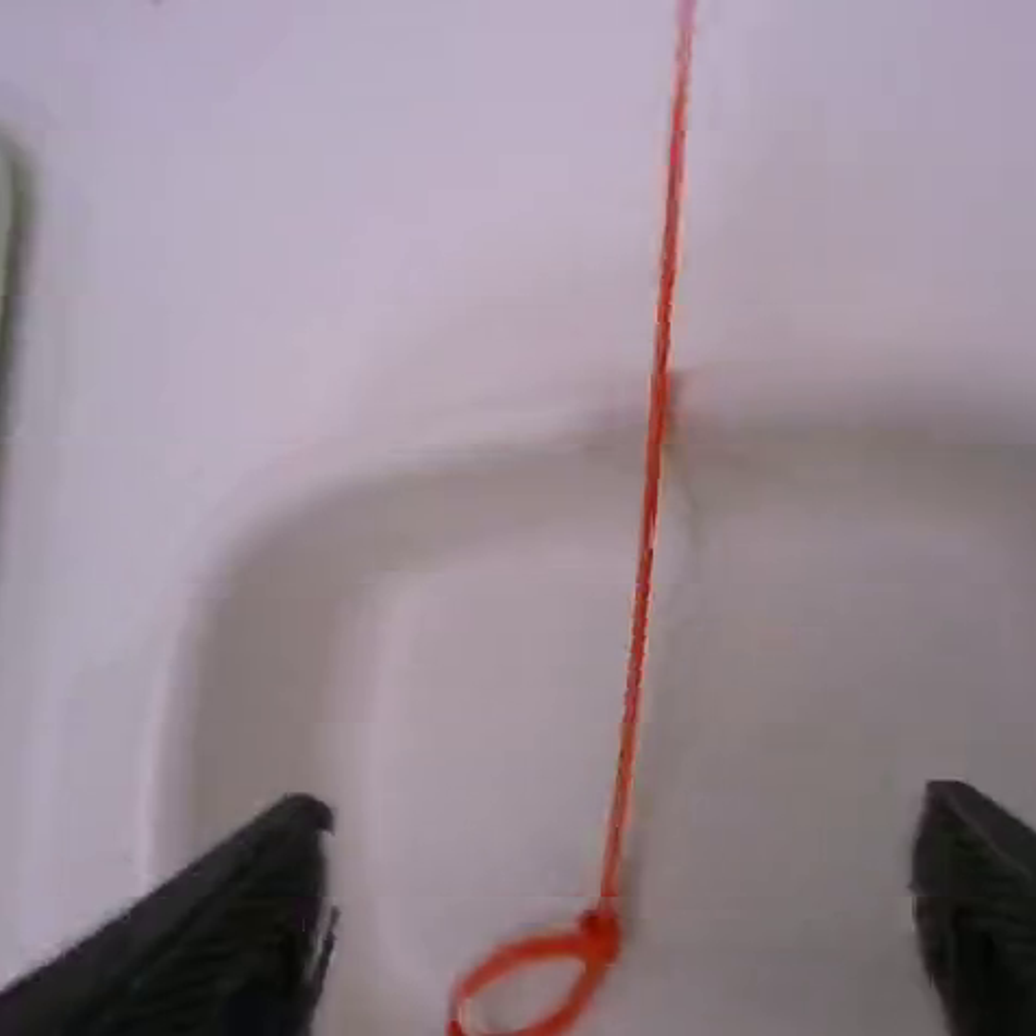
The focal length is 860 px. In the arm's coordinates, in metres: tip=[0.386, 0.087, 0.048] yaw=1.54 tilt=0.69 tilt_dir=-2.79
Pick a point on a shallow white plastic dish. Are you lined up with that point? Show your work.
Shallow white plastic dish: pixel (910, 595)
Spot straight below the gripper: (749, 763)
Gap right in the picture ≈ 0.033 m
Gap up in the picture ≈ 0.032 m
Picture right, in the arm's axes = (cos(yaw), sin(yaw)) = (cos(1.54), sin(1.54)) = (0.031, 1.000)
Picture up, in the arm's axes = (-sin(yaw), cos(yaw)) = (-1.000, 0.031)
Move = gap right × picture right + gap up × picture up = 0.033 × (0.031, 1.000) + 0.032 × (-1.000, 0.031) = (-0.031, 0.034) m
New position = tip + move = (0.386, 0.087) + (-0.031, 0.034) = (0.355, 0.121) m
Distance to move = √((-0.031)² + 0.034²) = 0.046 m
Lined up (within 0.02 m)? 0.046 ≥ 0.02, so no
